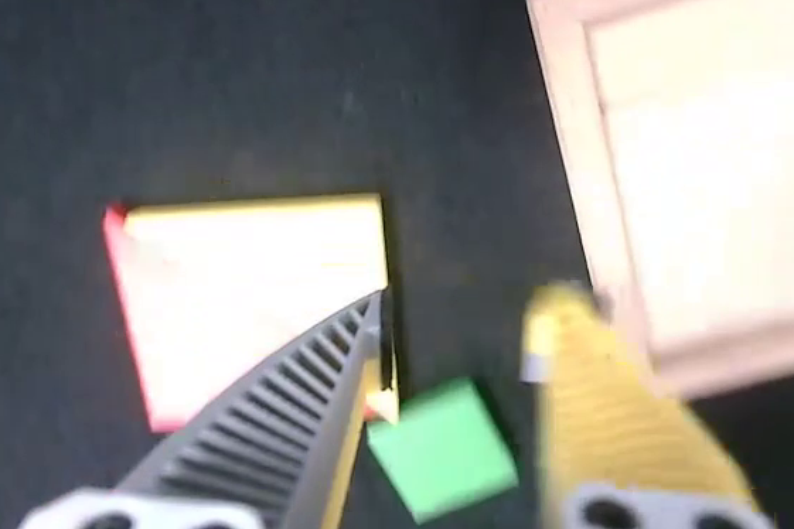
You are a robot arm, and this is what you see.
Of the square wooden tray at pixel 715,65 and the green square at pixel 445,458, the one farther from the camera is the green square.
